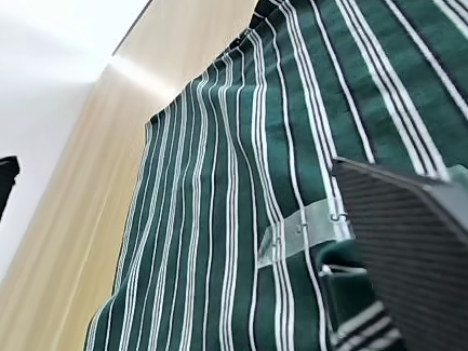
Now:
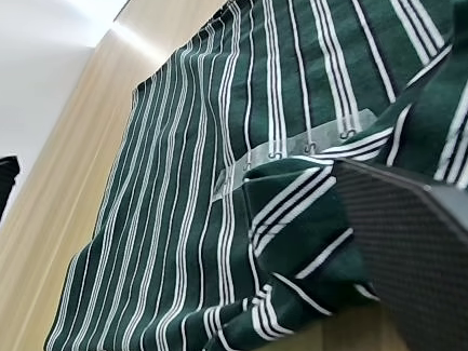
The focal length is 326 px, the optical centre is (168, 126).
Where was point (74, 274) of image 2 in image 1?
[94, 340]
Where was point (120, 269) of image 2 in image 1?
[148, 338]
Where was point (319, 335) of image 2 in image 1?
out of view
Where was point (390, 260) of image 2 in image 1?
on the gripper
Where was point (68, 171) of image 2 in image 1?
[76, 215]
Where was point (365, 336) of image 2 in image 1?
out of view
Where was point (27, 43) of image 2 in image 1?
[26, 82]
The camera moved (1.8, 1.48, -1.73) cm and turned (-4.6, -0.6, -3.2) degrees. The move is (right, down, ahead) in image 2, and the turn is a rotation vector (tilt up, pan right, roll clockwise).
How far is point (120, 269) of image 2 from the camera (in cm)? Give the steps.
In image 1: (148, 338)
Lens distortion: small
With the camera's turn undone = (148, 338) rotated by (4.6, 0.6, 3.2) degrees = (142, 301)
Disparity in y = 301 - 269 = 32 px
Pixels from centre = 301 - 126 = 175 px
Depth = (focal length * move down - pixels from centre * move ahead) / disparity = (326 * 1.48 - 175 * (-1.73)) / 32 = (482.48 - (-302.75)) / 32 = 785.23 / 32 = 24.5 cm
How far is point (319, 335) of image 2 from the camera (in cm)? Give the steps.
In image 1: out of view, so can't triangulate
Depth ≈ 11.5 cm
